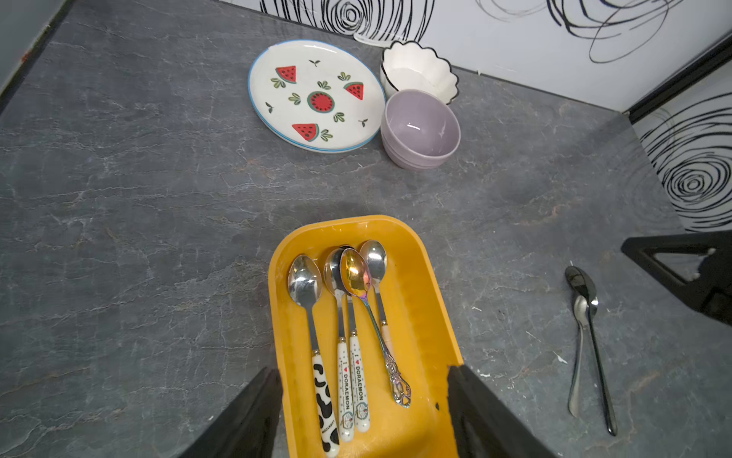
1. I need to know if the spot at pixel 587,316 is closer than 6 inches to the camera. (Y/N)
N.
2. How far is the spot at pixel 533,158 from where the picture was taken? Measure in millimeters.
~491 millimeters.
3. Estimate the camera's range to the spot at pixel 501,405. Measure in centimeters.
~7.3 centimeters.
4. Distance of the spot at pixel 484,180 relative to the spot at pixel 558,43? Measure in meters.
~0.363 meters.
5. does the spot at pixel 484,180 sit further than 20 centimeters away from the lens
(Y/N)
Y.
